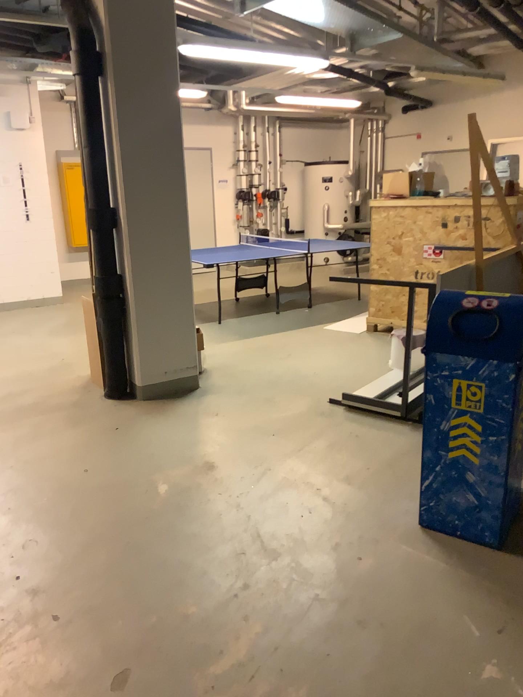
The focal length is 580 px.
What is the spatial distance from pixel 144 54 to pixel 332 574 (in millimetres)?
3376

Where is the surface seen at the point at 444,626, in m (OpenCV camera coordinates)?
(0.65, 1.01, 2.06)

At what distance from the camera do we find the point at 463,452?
8.11 ft

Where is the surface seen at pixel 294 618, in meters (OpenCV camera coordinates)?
(0.12, 1.02, 2.13)

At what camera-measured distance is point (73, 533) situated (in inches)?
106

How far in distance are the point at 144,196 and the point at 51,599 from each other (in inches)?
107

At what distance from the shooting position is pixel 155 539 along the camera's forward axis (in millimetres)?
2617

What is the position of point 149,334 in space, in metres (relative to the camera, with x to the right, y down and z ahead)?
(-0.82, -0.04, 4.30)

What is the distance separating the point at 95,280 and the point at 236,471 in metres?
1.90

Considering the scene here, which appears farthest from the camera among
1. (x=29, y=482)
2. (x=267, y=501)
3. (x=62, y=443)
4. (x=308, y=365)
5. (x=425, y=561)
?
(x=308, y=365)

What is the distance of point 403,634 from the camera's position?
203 centimetres

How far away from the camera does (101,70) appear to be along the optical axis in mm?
3863

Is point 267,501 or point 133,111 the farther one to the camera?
point 133,111

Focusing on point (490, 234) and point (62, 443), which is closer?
point (62, 443)

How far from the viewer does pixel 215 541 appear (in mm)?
2588

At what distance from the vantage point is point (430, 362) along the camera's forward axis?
249cm

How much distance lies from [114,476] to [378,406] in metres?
1.81

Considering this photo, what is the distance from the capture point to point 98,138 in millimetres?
4012

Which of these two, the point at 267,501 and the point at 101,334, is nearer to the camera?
the point at 267,501

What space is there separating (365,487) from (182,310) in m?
2.06

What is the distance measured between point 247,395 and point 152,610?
2268mm

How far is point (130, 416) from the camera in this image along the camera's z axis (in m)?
4.01

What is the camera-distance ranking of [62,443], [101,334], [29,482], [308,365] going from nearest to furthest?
[29,482]
[62,443]
[101,334]
[308,365]
